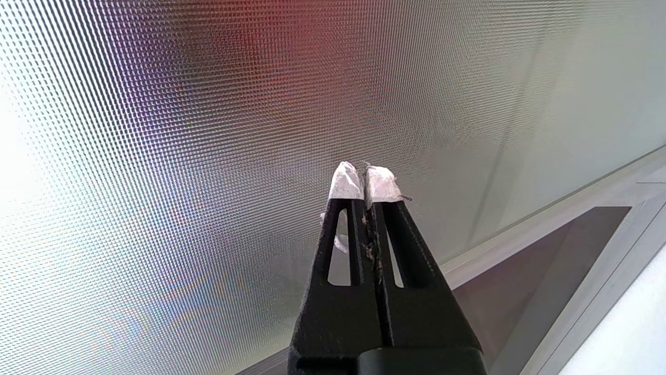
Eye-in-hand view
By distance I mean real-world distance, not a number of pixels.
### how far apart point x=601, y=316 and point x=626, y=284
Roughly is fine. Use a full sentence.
The distance of point x=601, y=316 from point x=626, y=284 is about 8 centimeters.

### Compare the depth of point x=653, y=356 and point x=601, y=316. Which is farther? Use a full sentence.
From the camera's viewpoint, the farther of point x=653, y=356 and point x=601, y=316 is point x=601, y=316.

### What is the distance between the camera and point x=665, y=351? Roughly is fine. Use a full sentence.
Along the camera's viewing axis, point x=665, y=351 is 45 centimeters out.

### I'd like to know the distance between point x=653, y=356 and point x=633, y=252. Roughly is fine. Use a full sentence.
The distance separating point x=653, y=356 and point x=633, y=252 is roughly 14 centimeters.

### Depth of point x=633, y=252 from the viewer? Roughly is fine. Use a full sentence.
From where the picture was taken, point x=633, y=252 is about 46 centimeters away.

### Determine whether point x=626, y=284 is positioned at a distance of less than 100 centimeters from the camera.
Yep

